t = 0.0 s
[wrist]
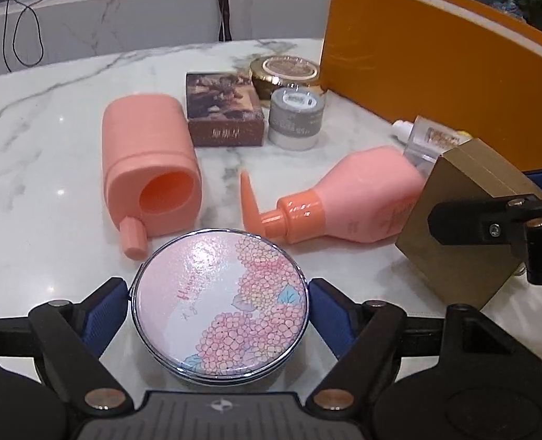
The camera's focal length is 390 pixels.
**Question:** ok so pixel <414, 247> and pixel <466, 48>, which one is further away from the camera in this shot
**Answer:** pixel <466, 48>

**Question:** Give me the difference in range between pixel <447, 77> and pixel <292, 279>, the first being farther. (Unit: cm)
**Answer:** 13.3

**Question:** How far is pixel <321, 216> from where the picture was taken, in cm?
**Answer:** 20.4

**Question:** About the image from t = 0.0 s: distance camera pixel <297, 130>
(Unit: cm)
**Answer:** 28.0

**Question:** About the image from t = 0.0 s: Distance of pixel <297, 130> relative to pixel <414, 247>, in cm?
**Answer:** 13.3

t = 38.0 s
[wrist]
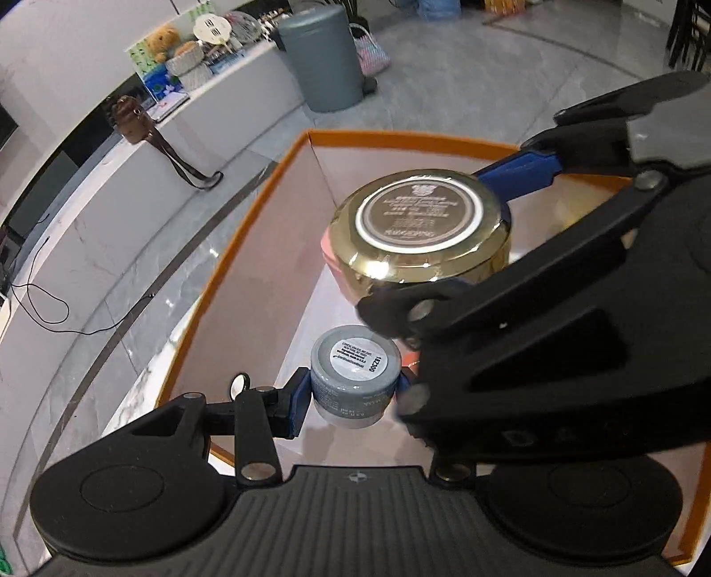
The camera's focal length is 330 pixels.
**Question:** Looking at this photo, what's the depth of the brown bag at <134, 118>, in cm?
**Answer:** 77.7

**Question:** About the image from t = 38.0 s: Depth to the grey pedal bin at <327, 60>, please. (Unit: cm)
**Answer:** 93.6

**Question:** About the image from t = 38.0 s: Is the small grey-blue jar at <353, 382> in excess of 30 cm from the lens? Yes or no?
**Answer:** no

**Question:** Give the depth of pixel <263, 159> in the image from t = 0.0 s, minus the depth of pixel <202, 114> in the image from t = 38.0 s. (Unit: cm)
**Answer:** -65.2

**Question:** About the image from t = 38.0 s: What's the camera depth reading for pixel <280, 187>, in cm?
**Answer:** 21.4

